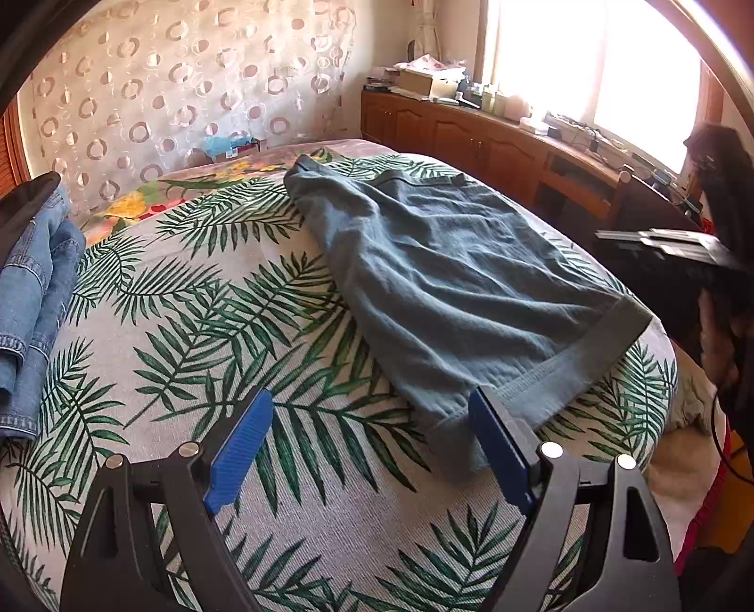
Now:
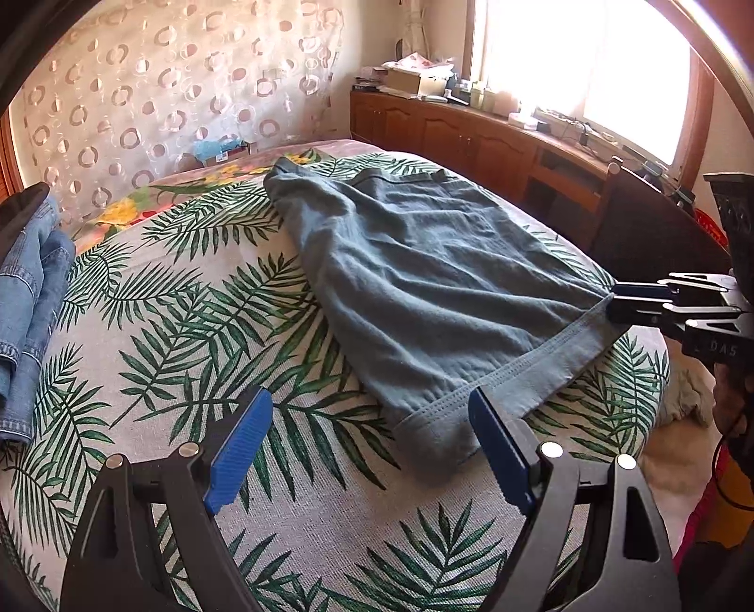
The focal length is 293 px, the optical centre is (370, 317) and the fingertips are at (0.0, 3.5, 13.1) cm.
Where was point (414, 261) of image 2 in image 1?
[439, 264]
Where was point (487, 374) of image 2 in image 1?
[514, 379]
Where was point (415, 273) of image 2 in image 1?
[441, 278]
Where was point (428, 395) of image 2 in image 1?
[460, 399]
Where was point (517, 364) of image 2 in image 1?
[541, 370]
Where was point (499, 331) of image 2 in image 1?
[524, 337]
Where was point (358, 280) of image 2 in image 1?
[389, 283]
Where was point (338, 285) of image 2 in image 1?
[367, 287]
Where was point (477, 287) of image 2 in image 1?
[501, 294]
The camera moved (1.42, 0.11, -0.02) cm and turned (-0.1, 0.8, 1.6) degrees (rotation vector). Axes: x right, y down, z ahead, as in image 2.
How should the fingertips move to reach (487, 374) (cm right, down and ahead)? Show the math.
Match in image 1: (514, 379)
Lens distortion: too large to triangulate
Depth ≈ 13.5 cm
Right of the camera ≈ 5.8 cm
Down from the camera ≈ 2.9 cm
Offset = (right, down, depth) - fingertips = (5.8, 2.9, 13.5) - (0.0, 3.5, 13.1) = (5.8, -0.6, 0.4) cm
Would closing now pinch that exact spot? no
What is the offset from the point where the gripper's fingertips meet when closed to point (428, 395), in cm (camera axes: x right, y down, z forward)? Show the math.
Match in image 1: (460, 399)
Lens distortion: too large to triangulate
Depth ≈ 12.4 cm
Right of the camera ≈ 2.6 cm
Down from the camera ≈ 3.4 cm
Offset = (right, down, depth) - fingertips = (2.6, 3.4, 12.4) - (0.0, 3.5, 13.1) = (2.6, -0.1, -0.7) cm
Would closing now pinch that exact spot? maybe
